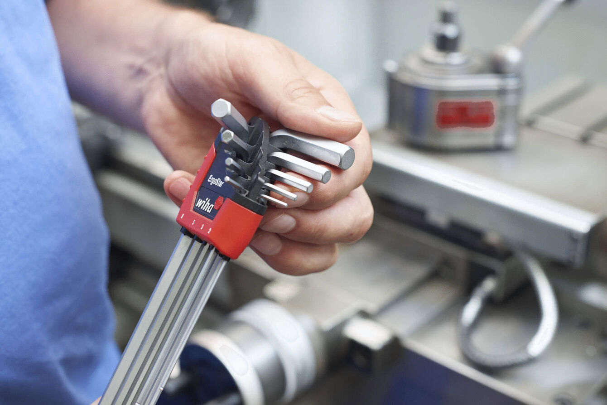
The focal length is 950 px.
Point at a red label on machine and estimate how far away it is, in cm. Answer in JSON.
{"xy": [465, 114], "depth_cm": 72.4}
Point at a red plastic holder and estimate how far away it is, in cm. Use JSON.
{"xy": [219, 208], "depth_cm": 45.3}
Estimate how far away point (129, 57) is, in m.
0.583
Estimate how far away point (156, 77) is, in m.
0.568
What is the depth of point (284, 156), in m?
0.461
